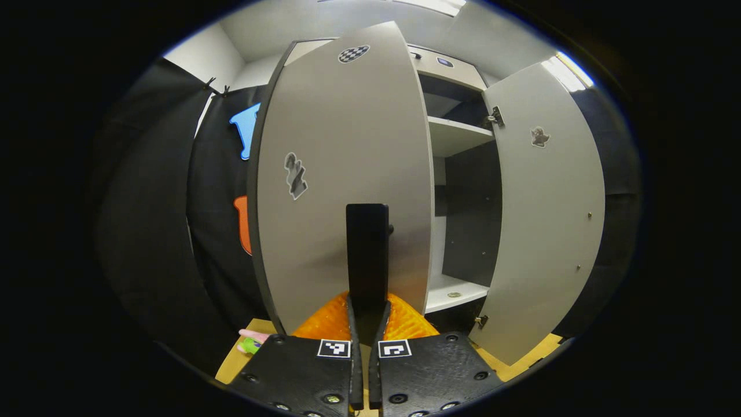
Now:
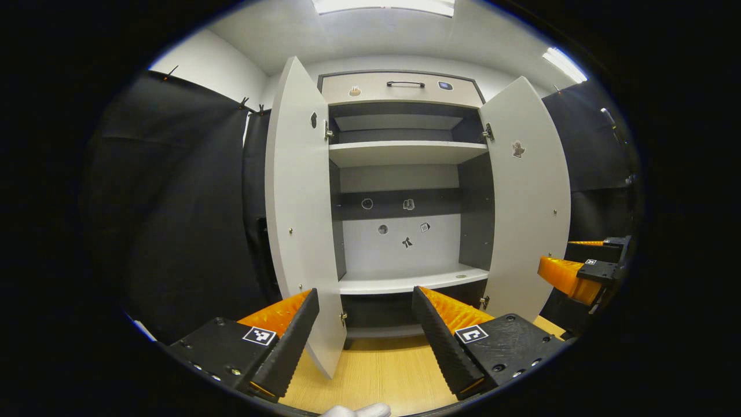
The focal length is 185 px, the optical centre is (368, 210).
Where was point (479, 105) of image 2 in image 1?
[483, 88]
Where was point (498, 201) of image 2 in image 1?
[507, 201]
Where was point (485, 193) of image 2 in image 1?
[486, 191]
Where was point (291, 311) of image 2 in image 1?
on the gripper
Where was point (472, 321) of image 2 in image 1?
on the gripper
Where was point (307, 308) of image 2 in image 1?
on the gripper
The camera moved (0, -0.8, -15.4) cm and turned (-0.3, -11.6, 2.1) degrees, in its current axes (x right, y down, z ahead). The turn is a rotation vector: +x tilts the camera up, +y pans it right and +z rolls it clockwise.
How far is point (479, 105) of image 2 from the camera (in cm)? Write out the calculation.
In image 1: (483, 88)
Lens distortion: too large to triangulate
Depth ≈ 38.5 cm
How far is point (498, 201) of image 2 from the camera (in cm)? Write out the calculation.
In image 1: (507, 201)
Lens distortion: too large to triangulate
Depth ≈ 39.0 cm
